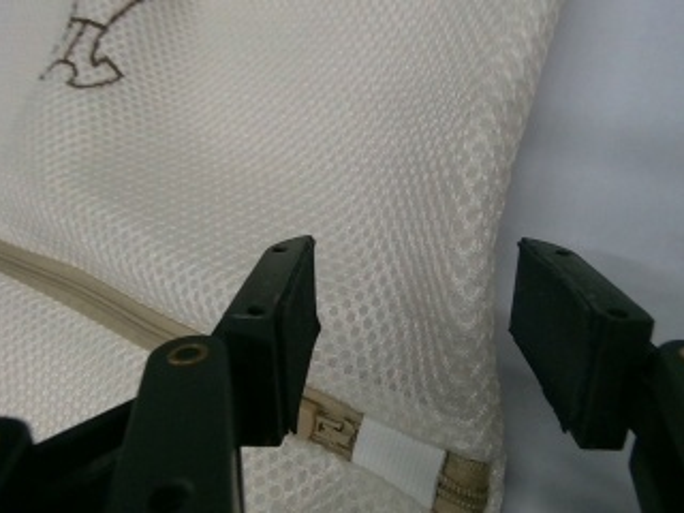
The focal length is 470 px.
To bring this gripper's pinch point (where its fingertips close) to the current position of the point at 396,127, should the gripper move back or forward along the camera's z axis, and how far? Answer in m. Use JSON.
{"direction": "forward", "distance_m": 0.048}

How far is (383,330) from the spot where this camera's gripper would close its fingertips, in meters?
0.02

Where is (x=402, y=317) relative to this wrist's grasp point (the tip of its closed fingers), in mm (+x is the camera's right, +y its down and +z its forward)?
(-1, 10, 11)

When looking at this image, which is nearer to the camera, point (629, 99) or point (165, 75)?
point (629, 99)

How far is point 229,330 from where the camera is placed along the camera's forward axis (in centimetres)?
7.4

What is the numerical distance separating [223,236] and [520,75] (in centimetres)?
11.0

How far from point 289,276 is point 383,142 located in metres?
0.09

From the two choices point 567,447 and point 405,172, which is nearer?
point 567,447

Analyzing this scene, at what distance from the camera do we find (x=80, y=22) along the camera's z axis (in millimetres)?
239

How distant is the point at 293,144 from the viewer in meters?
0.18

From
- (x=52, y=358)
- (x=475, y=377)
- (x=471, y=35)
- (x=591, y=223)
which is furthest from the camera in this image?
(x=52, y=358)

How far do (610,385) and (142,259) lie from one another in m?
0.16

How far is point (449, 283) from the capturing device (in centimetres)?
11.2

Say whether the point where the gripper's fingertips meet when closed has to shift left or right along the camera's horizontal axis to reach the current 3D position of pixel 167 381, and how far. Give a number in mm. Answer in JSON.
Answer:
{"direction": "left", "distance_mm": 41}

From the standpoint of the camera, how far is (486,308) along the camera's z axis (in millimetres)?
107

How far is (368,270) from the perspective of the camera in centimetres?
13.8

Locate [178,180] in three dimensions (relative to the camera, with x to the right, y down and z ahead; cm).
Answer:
(-6.4, -3.0, 18.9)

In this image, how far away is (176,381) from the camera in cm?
6.6

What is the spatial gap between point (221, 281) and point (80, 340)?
0.238 ft

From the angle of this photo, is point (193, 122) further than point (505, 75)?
Yes

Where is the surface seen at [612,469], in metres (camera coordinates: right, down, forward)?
(0.064, 0.051, 0.105)

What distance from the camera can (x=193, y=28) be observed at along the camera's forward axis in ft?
0.69

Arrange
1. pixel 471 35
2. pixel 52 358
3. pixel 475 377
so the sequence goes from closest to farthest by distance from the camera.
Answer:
pixel 475 377 < pixel 471 35 < pixel 52 358

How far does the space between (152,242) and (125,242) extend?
0.041 ft

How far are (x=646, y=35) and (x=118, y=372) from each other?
0.695ft

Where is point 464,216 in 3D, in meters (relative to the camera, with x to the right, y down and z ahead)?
(0.031, -0.010, 0.114)

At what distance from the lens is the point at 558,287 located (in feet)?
0.25
